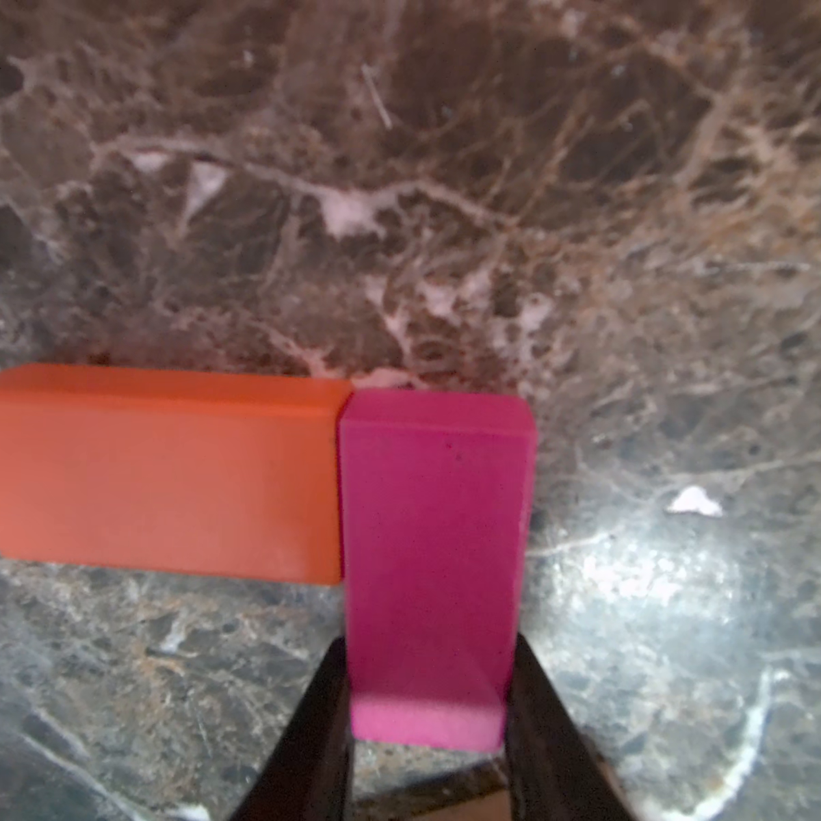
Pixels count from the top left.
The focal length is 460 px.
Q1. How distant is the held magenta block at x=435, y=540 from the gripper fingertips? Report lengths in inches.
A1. 1.5

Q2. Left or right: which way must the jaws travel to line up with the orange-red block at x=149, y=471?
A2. left

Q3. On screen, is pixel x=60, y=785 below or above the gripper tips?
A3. below

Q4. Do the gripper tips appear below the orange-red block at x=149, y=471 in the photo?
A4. yes

